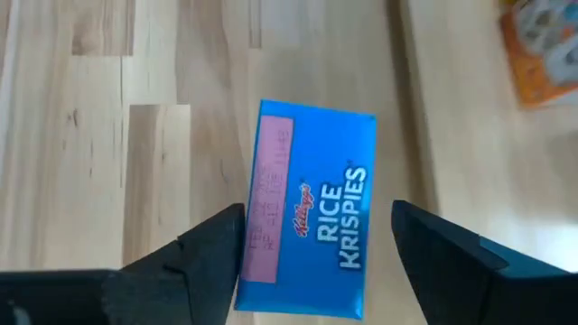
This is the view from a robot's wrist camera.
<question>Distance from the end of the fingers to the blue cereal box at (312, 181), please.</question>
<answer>0.016 meters</answer>
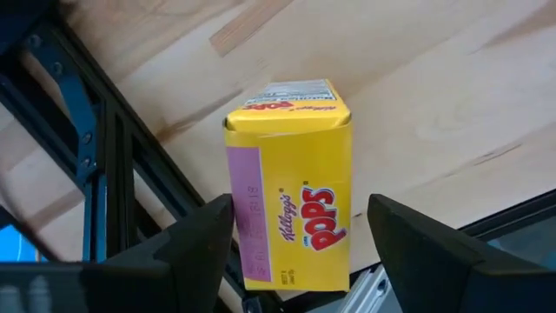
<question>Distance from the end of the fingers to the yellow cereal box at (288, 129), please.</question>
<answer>0.037 meters</answer>
